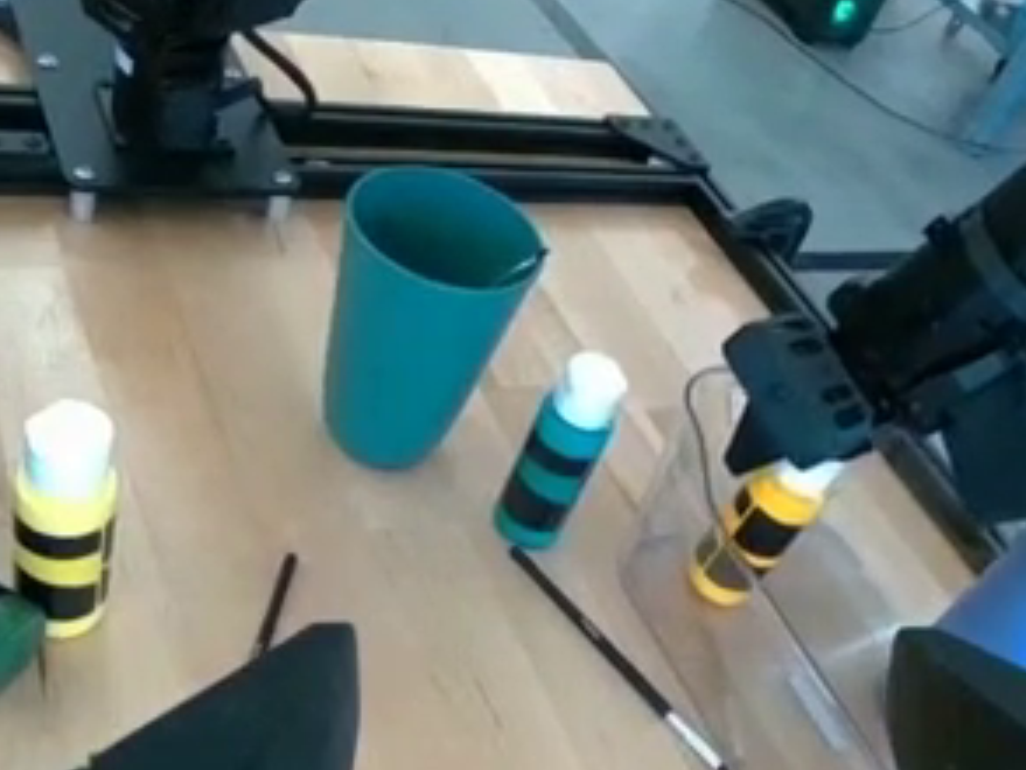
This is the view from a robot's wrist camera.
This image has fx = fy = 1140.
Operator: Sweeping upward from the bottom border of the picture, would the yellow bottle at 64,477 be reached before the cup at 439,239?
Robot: yes
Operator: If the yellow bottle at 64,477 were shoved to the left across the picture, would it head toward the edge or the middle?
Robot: the edge
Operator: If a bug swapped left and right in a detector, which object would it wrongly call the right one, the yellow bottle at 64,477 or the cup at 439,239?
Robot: the yellow bottle
